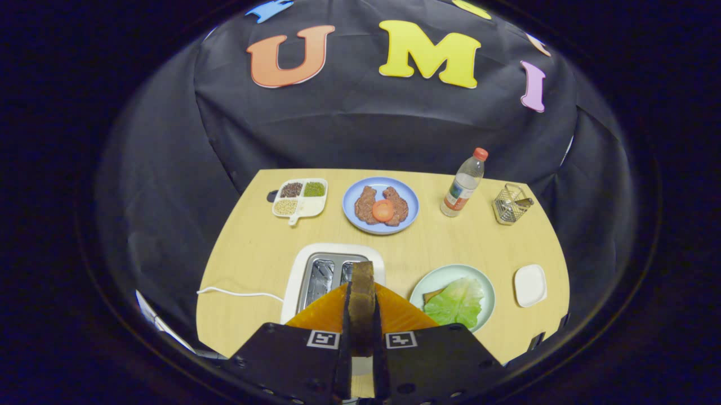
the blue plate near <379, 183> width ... 210 mm
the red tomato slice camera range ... 476 mm
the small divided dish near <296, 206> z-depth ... 474 mm
